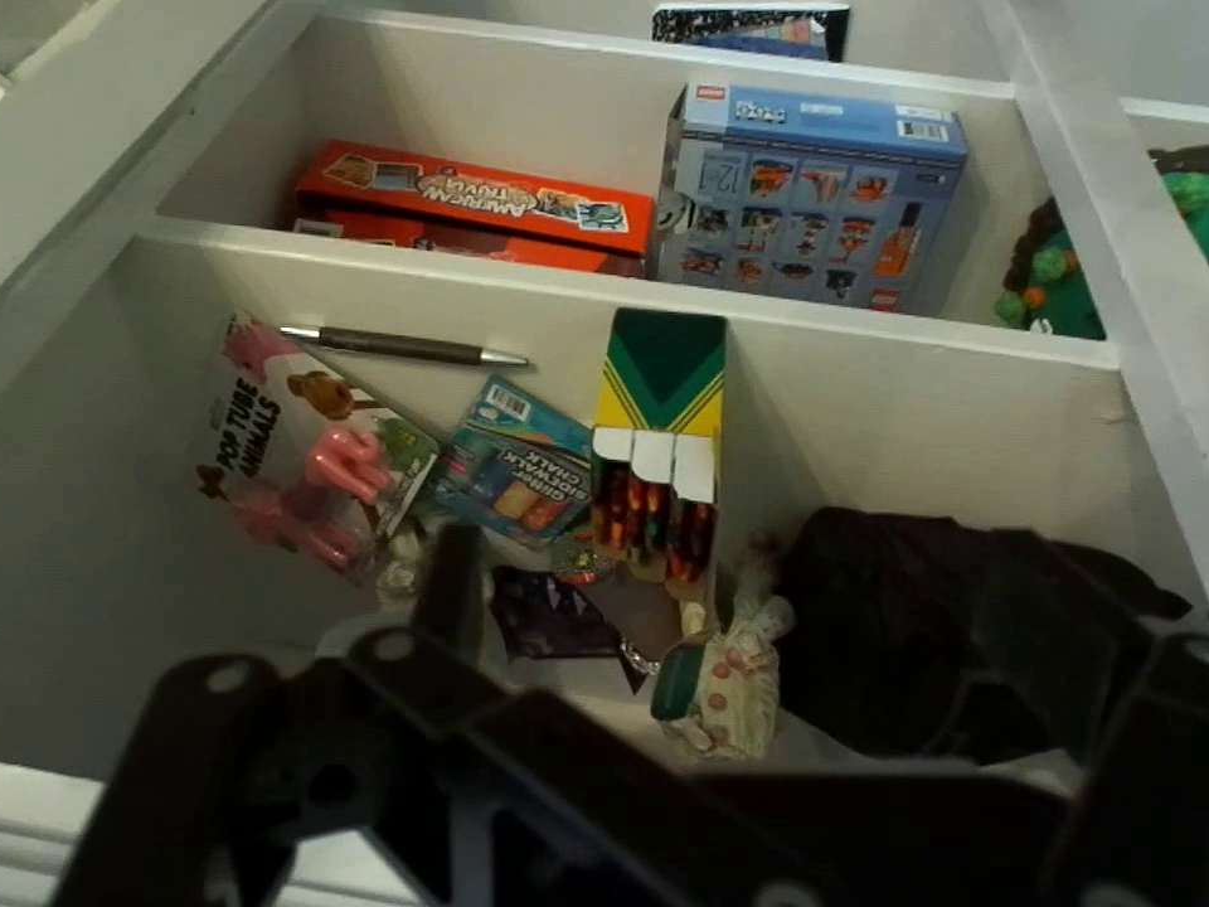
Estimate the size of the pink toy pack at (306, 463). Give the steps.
Physical size ~ 13.4 cm
Opposite edges: (212, 399), (396, 525)
Size in the image = sqrt((396 - 212)**2 + (525 - 399)**2) = 223 px
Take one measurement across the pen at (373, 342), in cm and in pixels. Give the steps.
Physical size ~ 13.8 cm
Opposite edges: (281, 331), (528, 361)
Size in the image = sqrt((528 - 281)**2 + (361 - 331)**2) = 249 px
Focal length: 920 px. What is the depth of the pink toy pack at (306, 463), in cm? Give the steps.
Distance = focal length * physical size / size in the image = 920 * 13.4 / 223 = 55.3 cm
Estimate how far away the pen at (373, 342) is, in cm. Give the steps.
Distance = focal length * physical size / size in the image = 920 * 13.8 / 249 = 51.0 cm
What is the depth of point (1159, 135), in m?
0.644
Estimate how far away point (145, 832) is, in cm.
8.4
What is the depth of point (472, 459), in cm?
52.8
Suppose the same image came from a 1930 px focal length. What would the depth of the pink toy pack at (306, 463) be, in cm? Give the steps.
Distance = focal length * physical size / size in the image = 1930 * 13.4 / 223 = 116.0 cm
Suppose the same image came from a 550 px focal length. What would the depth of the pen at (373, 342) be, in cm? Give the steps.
Distance = focal length * physical size / size in the image = 550 * 13.8 / 249 = 30.5 cm
